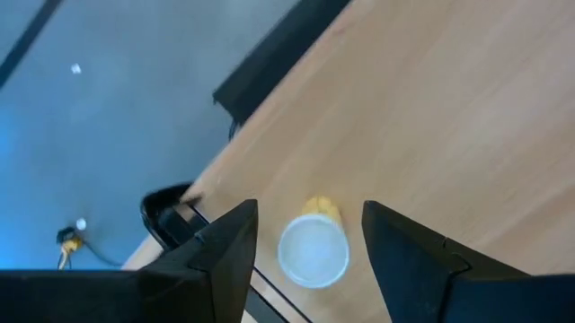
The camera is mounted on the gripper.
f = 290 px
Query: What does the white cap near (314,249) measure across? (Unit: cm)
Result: roughly 2.6 centimetres
